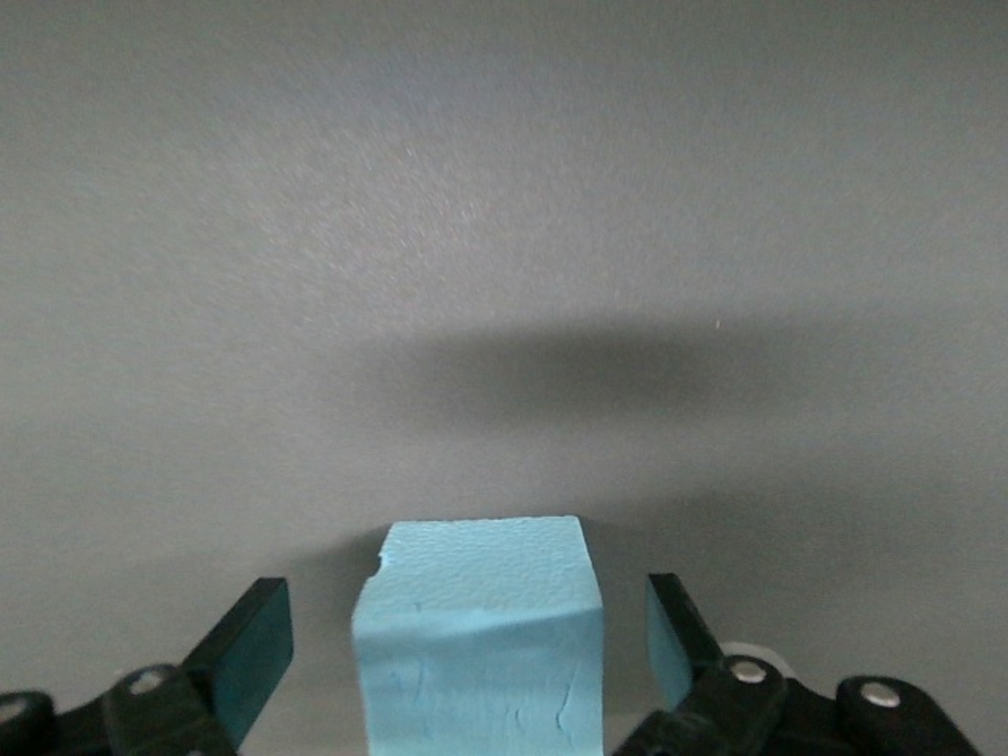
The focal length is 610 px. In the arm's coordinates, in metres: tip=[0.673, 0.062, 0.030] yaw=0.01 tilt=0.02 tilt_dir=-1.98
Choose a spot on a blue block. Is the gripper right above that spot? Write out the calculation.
Blue block: at (481, 638)
Where the gripper would land: (470, 615)
Error right in the picture ≈ 0.005 m
Error up in the picture ≈ 0.009 m, ignoring height (the point only appears below the landing spot because of the viewpoint)
Picture right, in the arm's axes = (cos(yaw), sin(yaw)) = (cos(0.01), sin(0.01)) = (1.000, 0.010)
Picture up, in the arm's axes = (-sin(yaw), cos(yaw)) = (-0.010, 1.000)
Move = error right × picture right + error up × picture up = 0.005 × (1.000, 0.010) + 0.009 × (-0.010, 1.000) = (0.005, 0.009) m
Target = tip + move = (0.673, 0.062) + (0.005, 0.009) = (0.678, 0.071) m
Distance to move = √(0.005² + 0.009²) = 0.010 m
Lined up (within 0.02 m)? 0.010 < 0.02, so yes
